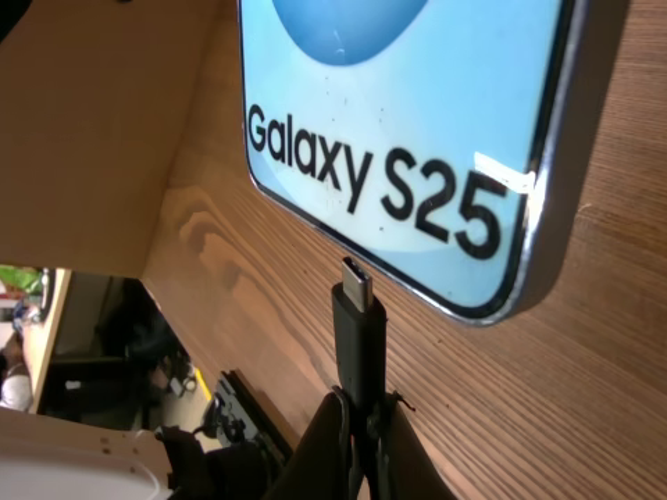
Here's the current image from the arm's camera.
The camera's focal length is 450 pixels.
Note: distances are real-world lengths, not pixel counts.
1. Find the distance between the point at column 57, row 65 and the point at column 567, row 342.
About 30 in.
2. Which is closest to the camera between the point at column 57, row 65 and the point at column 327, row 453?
The point at column 327, row 453.
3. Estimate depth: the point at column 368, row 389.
About 3 in.
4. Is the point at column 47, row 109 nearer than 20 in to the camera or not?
No.
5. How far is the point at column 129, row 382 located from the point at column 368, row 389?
About 104 in.
